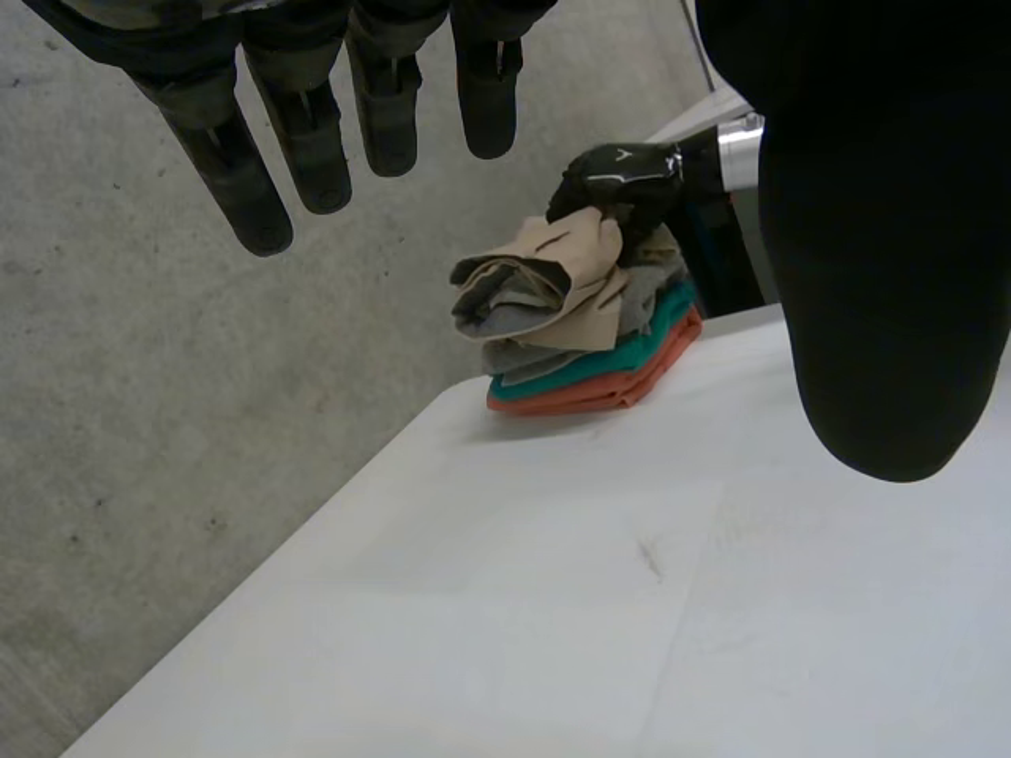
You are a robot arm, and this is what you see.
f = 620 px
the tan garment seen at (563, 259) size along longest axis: 18.1 cm
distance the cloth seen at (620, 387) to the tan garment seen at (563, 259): 15.1 cm
